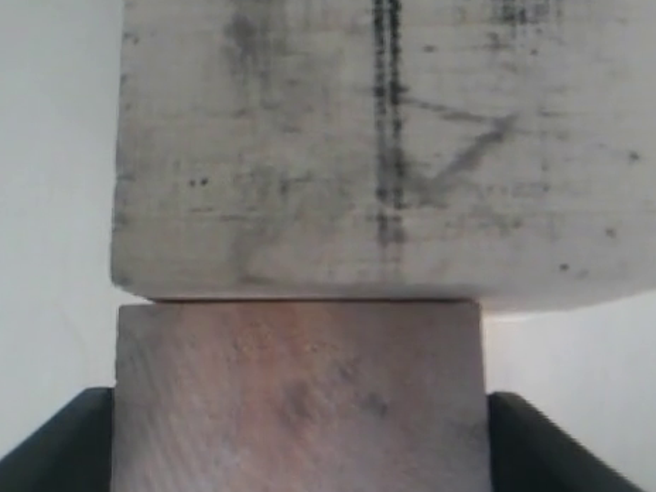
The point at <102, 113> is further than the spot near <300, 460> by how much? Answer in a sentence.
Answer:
I'd say 8.7 cm.
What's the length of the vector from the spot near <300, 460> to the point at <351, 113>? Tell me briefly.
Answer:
Just about 5.0 cm.
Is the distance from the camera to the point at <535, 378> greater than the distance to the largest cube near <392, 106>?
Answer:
Yes.
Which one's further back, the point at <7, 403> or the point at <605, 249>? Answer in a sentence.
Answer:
The point at <7, 403> is more distant.
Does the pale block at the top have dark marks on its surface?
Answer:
Yes, it has dark streaks, smudges and specks on it.
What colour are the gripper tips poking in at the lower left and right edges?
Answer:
Black or very dark grey
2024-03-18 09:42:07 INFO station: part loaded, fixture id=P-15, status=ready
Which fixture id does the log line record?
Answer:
P-15
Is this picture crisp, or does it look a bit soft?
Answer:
It looks a bit soft and slightly blurry.
